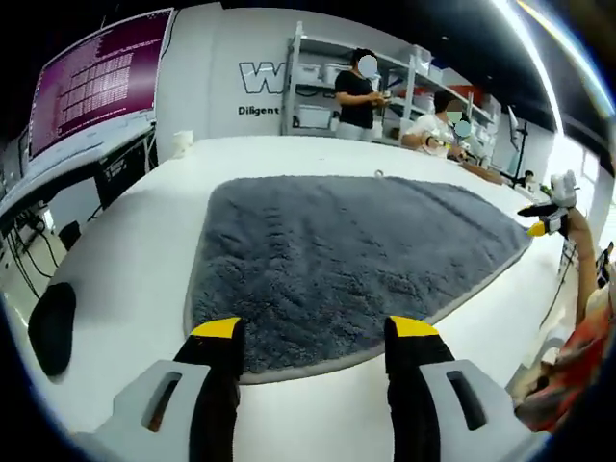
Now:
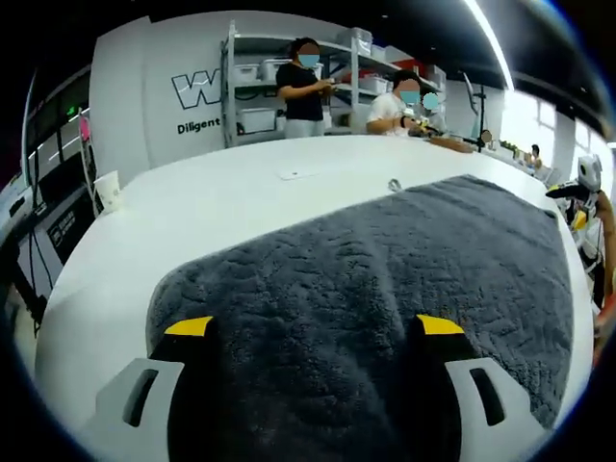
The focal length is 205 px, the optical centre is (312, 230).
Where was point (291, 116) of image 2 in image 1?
[343, 120]
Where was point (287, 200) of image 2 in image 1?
[303, 168]
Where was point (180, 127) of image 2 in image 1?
[241, 108]
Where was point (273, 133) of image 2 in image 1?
[326, 131]
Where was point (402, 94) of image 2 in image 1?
[450, 118]
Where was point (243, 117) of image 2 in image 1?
[300, 112]
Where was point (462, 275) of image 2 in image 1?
[380, 212]
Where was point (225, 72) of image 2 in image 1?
[289, 67]
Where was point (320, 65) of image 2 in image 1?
[378, 77]
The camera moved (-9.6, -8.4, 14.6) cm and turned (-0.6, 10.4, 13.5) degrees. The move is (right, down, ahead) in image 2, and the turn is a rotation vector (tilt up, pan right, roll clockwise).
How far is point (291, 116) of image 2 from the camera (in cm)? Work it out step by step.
Match in image 1: (343, 120)
Lens distortion: too large to triangulate
Depth by eye ≈ 145.1 cm
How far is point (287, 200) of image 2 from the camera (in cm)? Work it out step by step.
Match in image 1: (303, 168)
Lens distortion: small
Without the rotation = (303, 168) rotated by (0.6, -10.4, -13.5) degrees = (250, 172)
Disparity in x = 250 - 287 = -37 px
Pixels from centre = 250 - 312 = -62 px
Depth = (focal length * move right - pixels from centre * move ahead) / disparity = (205 * (-9.6) - (-62) * 14.6) / (-37) = (-1968 - (-905.2)) / (-37) = -1062.8 / (-37) = 28.7 cm
